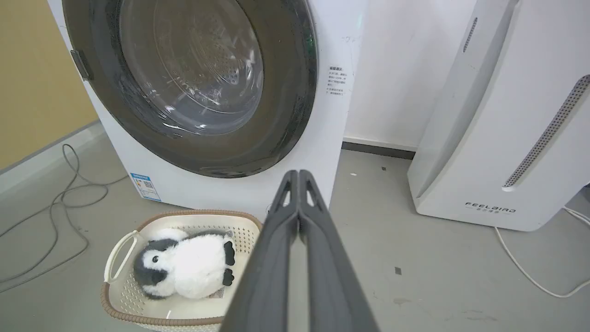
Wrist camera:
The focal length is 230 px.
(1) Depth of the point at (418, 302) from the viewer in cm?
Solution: Approx. 54.8 cm.
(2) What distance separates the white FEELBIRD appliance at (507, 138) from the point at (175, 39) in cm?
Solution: Approx. 76.6 cm.
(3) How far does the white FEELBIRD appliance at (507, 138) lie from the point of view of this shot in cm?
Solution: Approx. 51.9 cm.
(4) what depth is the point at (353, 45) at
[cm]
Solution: Approx. 34.4 cm.
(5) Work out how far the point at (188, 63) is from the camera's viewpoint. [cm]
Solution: Approx. 47.1 cm.
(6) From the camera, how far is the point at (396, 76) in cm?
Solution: Approx. 81.5 cm.
